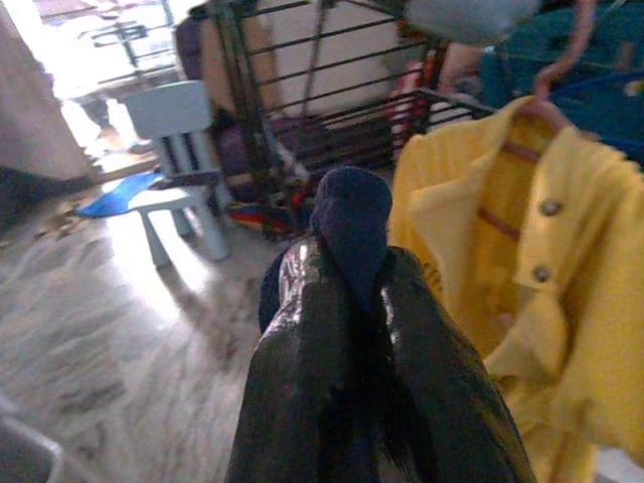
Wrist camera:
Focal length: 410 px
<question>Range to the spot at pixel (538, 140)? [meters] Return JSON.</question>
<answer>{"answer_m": 0.272}</answer>
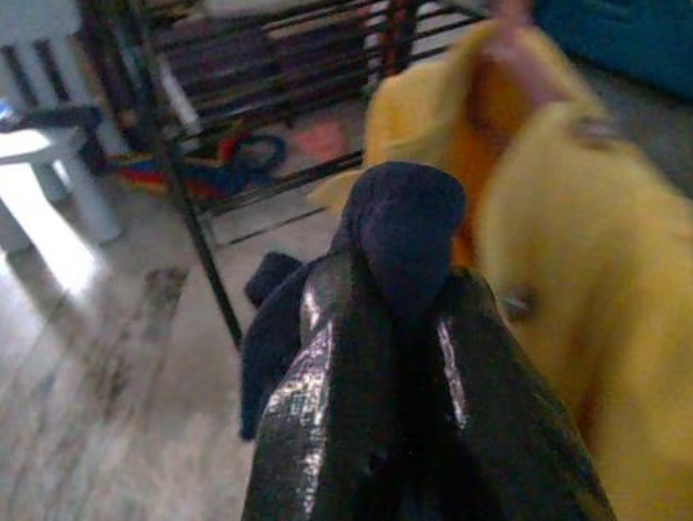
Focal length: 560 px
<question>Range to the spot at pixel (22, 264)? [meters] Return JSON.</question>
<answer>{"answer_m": 1.335}</answer>
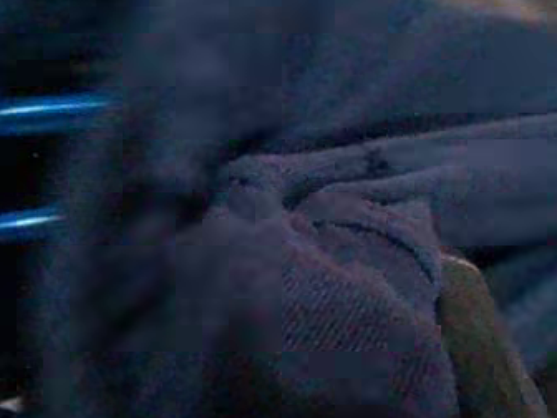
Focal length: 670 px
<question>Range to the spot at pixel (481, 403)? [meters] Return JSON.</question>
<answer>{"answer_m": 0.074}</answer>
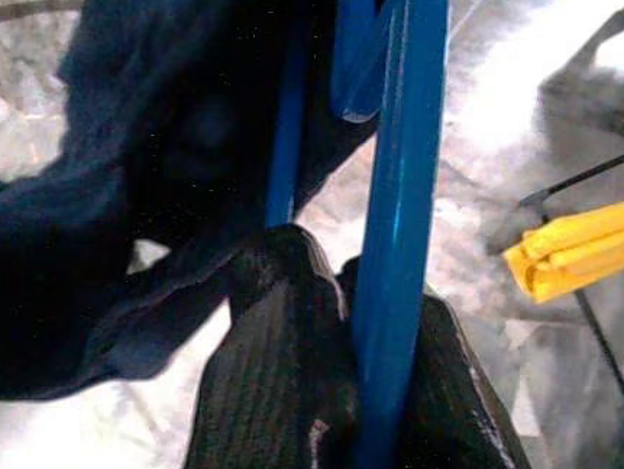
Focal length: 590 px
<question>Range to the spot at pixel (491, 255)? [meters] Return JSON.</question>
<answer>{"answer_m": 1.128}</answer>
